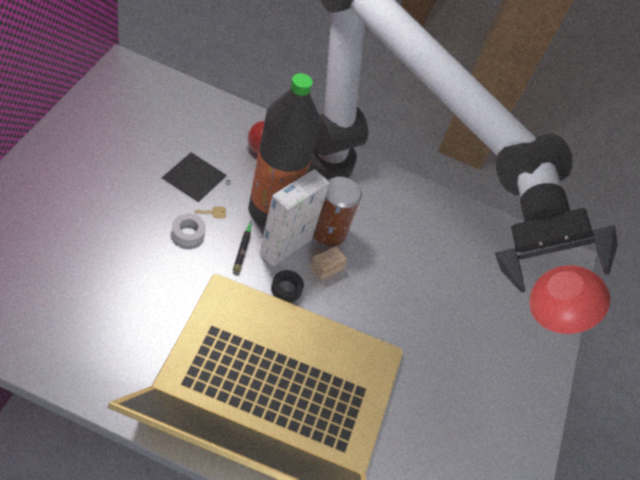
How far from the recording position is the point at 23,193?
125.1 centimetres

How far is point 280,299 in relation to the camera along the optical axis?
3.984ft

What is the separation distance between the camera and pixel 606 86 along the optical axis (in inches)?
118.07

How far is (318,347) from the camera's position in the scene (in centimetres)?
117.5

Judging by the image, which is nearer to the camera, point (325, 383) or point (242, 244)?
point (325, 383)

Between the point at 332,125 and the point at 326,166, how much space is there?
9.4 centimetres

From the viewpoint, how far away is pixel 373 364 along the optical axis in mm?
1176

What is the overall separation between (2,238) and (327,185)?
0.534m

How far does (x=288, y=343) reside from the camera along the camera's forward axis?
1.168 meters

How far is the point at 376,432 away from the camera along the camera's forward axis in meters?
1.109

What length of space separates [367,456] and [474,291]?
0.386 metres

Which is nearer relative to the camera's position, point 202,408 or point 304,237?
point 202,408

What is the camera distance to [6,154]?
129.2cm

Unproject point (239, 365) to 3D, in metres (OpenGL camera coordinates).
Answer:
(-0.123, -0.192, -1.128)

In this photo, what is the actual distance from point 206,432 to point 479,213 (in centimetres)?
74.4

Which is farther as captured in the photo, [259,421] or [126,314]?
[126,314]

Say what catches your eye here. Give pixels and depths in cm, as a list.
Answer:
- laptop (270, 386): 111.8 cm
- tile (194, 176): 134.2 cm

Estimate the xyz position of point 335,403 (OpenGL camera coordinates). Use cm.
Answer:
(2.4, -25.0, -112.3)
